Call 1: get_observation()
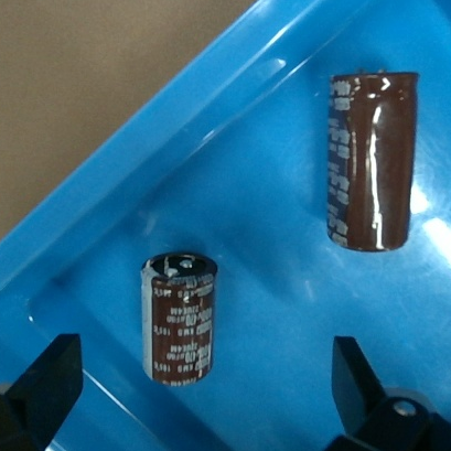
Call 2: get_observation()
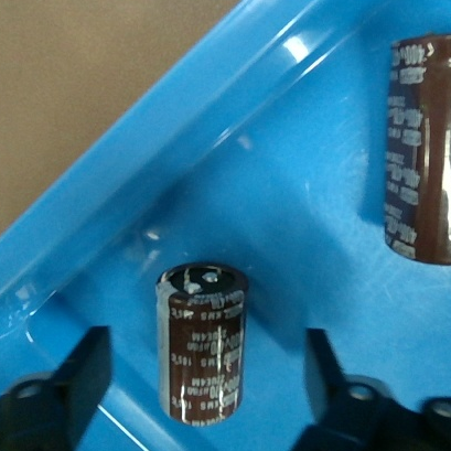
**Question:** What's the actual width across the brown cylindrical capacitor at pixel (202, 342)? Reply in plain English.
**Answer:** Around 27 millimetres, I'd say.

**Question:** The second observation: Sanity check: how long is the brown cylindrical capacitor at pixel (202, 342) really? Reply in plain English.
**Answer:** Approximately 52 millimetres.

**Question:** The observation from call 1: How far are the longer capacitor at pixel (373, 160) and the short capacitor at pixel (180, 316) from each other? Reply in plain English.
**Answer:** Roughly 88 millimetres in a straight line.

